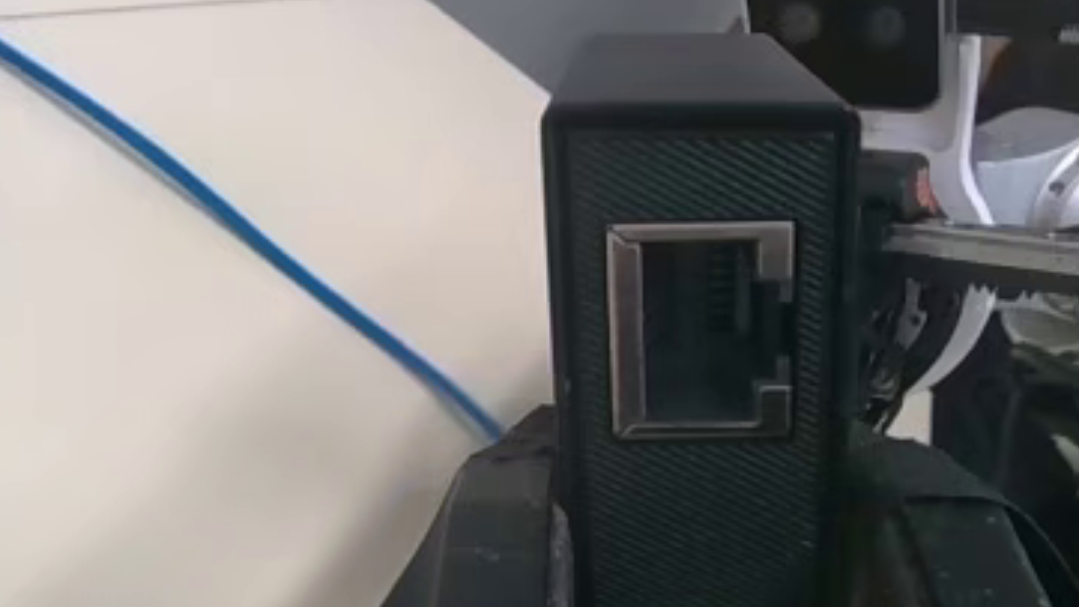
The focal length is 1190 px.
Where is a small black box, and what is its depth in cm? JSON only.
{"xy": [706, 444], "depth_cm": 8.1}
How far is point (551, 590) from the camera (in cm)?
7.3
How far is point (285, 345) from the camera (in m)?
0.373
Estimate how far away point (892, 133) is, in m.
0.249
